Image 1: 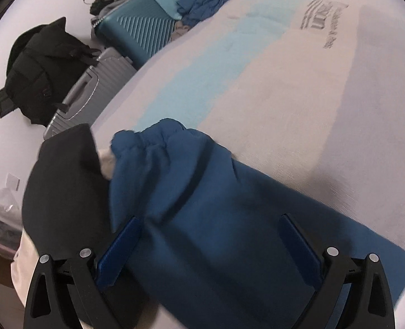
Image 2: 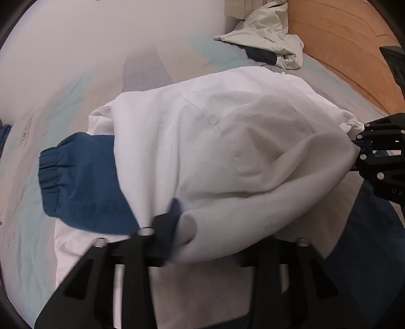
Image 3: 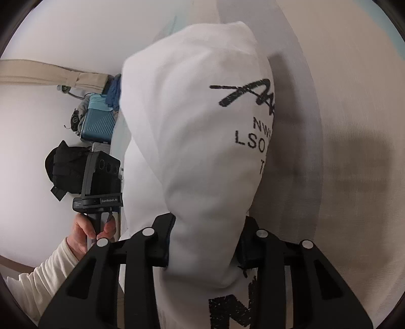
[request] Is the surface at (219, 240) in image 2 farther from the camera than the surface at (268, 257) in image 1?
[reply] no
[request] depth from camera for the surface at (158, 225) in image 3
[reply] about 90 mm
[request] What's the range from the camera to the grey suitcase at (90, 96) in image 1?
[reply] about 470 mm
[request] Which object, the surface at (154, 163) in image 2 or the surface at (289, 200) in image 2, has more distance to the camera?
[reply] the surface at (154, 163) in image 2
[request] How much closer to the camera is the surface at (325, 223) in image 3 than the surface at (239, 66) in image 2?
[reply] 325 mm
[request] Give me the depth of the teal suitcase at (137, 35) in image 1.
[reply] about 460 mm
